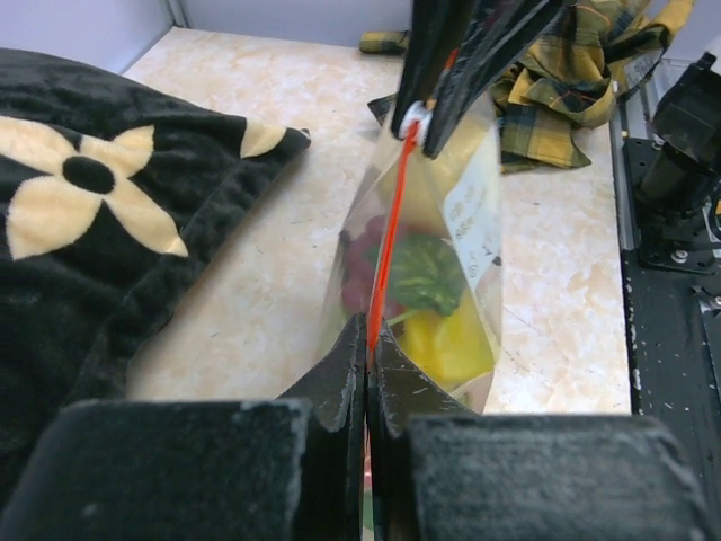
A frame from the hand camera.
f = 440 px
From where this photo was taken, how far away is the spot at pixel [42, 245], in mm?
278

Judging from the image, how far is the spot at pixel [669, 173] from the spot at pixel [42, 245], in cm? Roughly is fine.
54

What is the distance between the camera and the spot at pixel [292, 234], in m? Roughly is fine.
0.47

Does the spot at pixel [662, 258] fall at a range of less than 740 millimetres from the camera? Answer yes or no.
yes

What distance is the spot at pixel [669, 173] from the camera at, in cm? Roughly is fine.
43

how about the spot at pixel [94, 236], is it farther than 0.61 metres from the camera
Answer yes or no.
no

